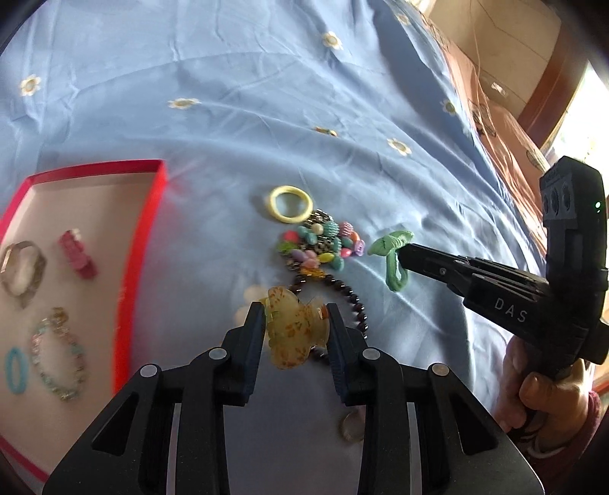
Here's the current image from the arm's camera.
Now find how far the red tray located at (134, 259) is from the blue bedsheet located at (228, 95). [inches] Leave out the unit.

11.1

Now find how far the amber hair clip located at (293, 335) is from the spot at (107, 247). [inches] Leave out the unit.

6.4

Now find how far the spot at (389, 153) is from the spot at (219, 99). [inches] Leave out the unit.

10.3

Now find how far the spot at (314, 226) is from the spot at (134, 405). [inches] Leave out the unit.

6.7

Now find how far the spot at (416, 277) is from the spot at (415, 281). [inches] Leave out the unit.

0.2

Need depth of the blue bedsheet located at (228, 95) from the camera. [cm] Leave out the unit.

28.4

